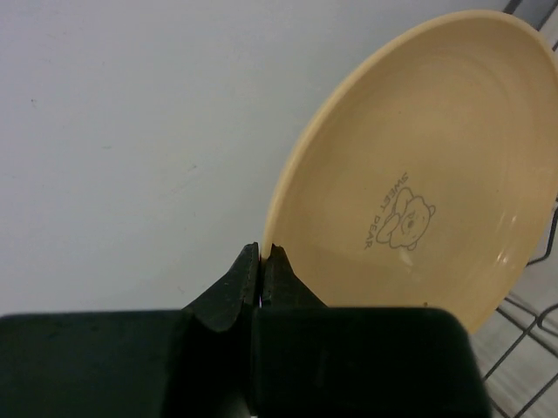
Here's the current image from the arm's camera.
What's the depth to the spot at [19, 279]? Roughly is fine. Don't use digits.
thirteen inches
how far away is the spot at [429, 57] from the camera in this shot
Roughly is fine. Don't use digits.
six inches
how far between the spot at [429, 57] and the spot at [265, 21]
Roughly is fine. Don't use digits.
nine inches
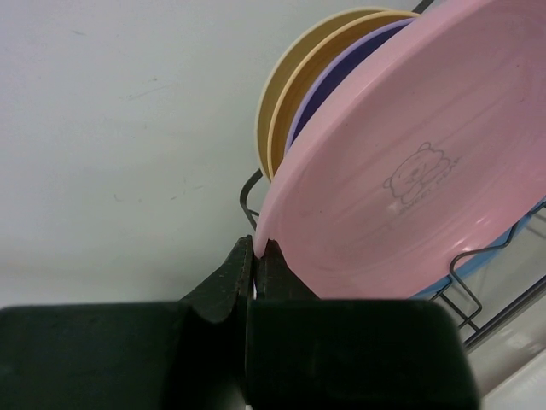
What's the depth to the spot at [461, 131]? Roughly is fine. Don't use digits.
six inches
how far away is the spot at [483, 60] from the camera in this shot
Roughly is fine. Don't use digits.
five inches
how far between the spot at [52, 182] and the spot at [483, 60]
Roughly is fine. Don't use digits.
seventeen inches
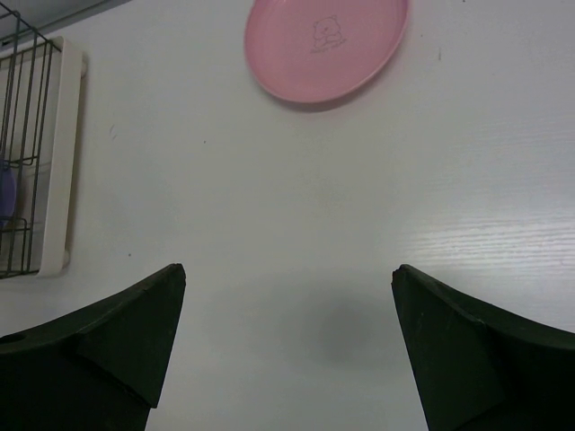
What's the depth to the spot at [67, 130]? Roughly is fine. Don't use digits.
twenty-one inches
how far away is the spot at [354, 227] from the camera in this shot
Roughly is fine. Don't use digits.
fifteen inches
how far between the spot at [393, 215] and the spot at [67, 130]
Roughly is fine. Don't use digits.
twenty inches
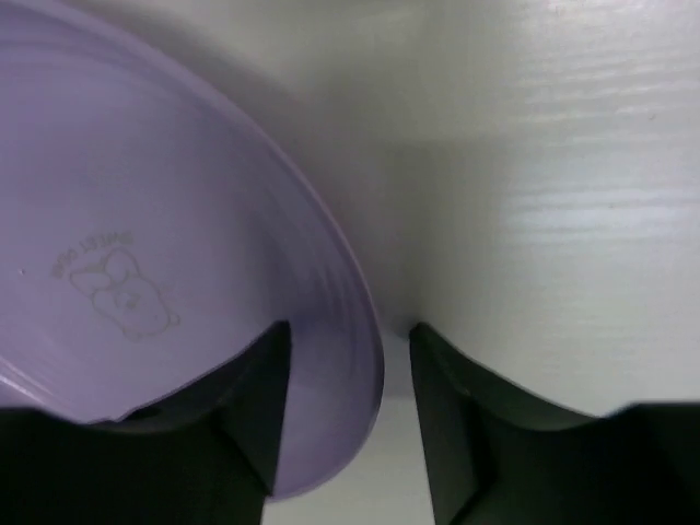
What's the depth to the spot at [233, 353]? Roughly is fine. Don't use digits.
seven inches
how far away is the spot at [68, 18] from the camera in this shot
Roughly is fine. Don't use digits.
four inches
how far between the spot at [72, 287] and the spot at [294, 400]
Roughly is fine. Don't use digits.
four inches
